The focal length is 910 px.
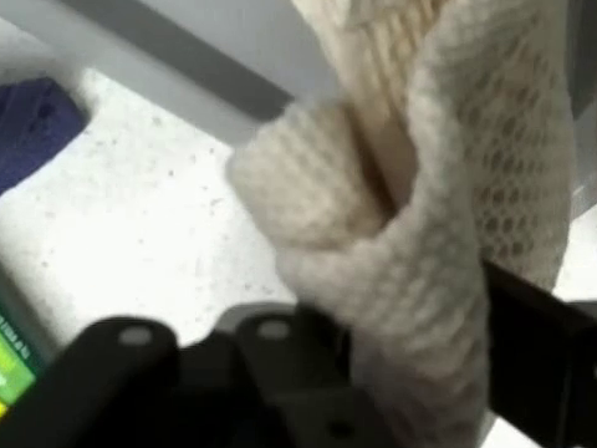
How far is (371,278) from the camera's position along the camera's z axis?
0.13m

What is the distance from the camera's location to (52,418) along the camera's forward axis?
0.343 feet

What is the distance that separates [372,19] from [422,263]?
0.04 m

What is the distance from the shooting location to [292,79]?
0.28 meters

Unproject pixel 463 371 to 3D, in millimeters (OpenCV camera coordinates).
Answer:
(23, 21, 133)

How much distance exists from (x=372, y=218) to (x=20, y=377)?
7.45 inches

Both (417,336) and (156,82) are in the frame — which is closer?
(417,336)

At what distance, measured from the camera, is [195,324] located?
0.33 metres

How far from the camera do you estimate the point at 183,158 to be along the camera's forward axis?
0.29 m

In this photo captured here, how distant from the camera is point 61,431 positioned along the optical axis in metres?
0.10

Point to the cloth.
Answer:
(518,111)

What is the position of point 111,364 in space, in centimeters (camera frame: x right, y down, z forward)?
(-2.4, 1.8, 11.6)

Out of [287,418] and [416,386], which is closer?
[287,418]

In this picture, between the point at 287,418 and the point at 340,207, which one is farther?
the point at 340,207

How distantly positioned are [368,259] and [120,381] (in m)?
0.04

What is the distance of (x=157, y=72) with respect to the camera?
0.25 meters

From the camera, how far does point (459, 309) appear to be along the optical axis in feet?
0.43
